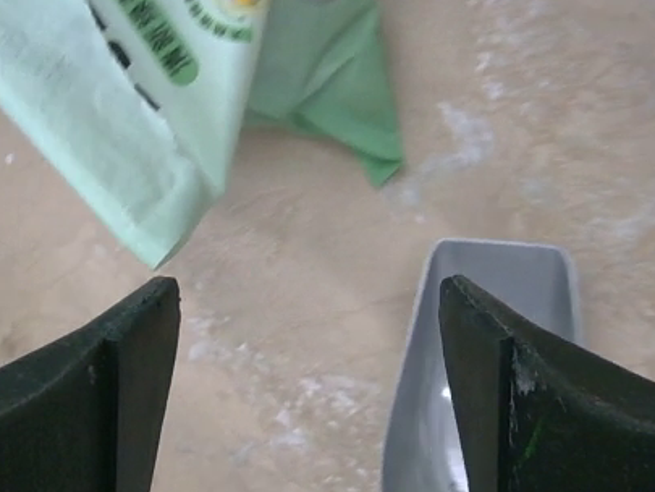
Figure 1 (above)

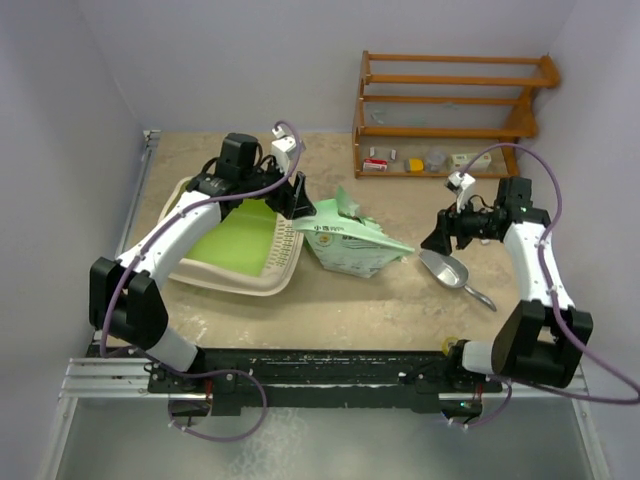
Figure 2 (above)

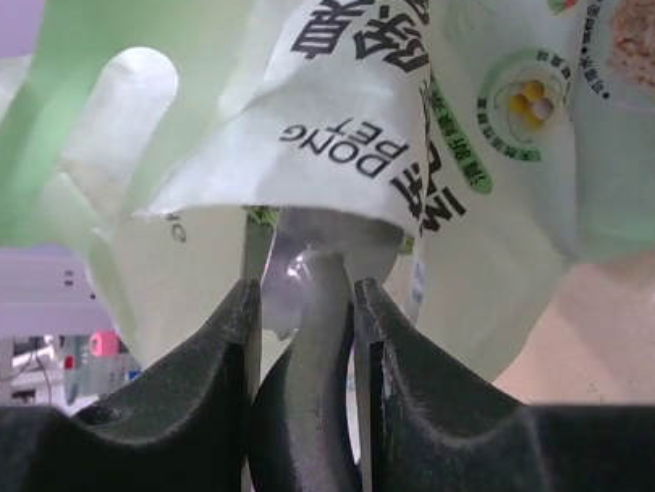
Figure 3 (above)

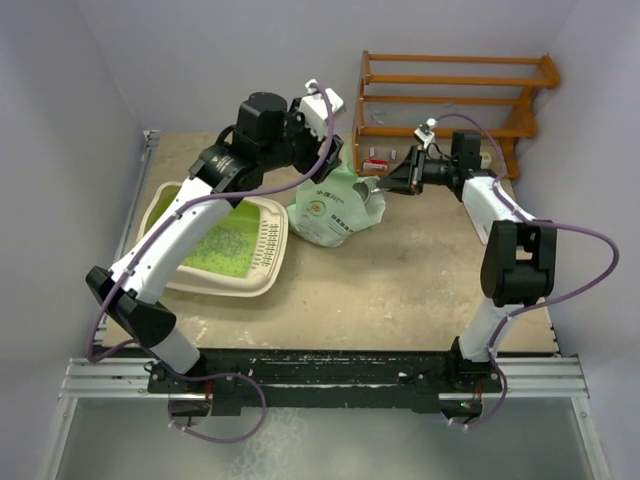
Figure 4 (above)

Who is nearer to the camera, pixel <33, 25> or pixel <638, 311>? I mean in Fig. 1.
pixel <33, 25>
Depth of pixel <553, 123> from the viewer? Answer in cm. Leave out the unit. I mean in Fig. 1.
28.1
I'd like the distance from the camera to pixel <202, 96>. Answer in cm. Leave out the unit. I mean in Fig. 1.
19.6
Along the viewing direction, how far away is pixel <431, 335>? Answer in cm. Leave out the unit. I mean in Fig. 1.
27.8
